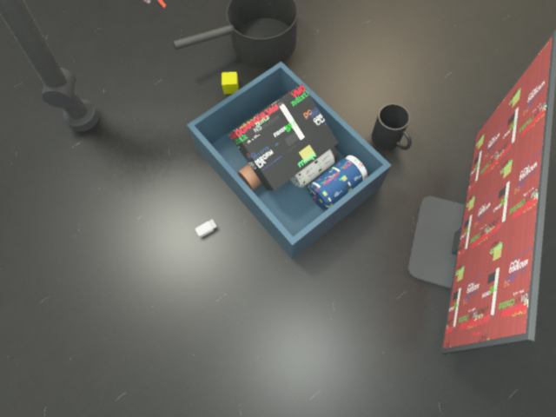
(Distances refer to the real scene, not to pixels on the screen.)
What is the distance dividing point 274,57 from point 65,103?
1.873 ft

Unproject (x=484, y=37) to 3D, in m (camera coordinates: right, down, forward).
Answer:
(0.620, -0.513, 1.248)

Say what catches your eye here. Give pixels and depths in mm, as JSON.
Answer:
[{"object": "jar", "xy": [337, 182], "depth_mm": 989}, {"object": "mug", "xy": [392, 120], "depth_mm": 1110}]

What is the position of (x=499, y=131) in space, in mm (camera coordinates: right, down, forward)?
(458, -159, 857)

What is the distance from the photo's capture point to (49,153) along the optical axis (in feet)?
3.726

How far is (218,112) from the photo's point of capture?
1042mm

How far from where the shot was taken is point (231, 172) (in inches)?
37.95

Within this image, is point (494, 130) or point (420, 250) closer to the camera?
point (494, 130)

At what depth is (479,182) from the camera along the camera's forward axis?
0.900 meters

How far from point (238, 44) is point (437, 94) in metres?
0.580

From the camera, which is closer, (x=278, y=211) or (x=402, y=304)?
(x=402, y=304)

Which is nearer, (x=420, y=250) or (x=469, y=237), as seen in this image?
(x=469, y=237)

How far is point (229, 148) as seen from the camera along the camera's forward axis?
1122 millimetres

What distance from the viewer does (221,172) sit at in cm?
104.3

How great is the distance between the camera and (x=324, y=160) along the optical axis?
3.394 feet

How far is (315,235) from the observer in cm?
98.1

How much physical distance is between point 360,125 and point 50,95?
0.795 meters

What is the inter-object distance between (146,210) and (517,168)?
32.67 inches
